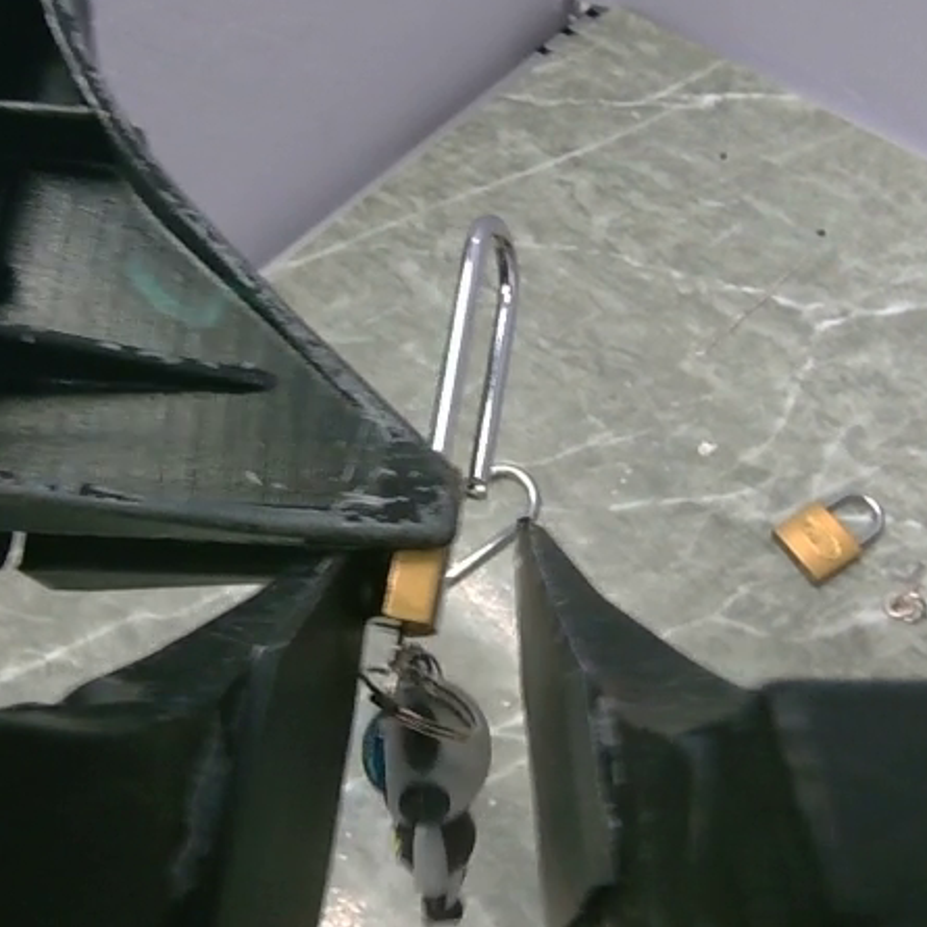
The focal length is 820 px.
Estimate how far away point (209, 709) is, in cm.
6.6
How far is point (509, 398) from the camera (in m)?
0.526
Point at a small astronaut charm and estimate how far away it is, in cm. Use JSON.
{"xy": [428, 736], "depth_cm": 14.3}
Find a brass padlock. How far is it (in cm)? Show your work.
Pixel: (813, 536)
Edge pixels: (815, 503), (853, 560)
Apparent span = sqrt((853 - 815)^2 + (560 - 503)^2) = 69 px
Actual span ≈ 3.6 cm
Distance from the camera = focal length * actual span / apparent span = 820 * 3.6 / 69 = 42.8 cm
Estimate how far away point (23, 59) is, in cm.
13.0
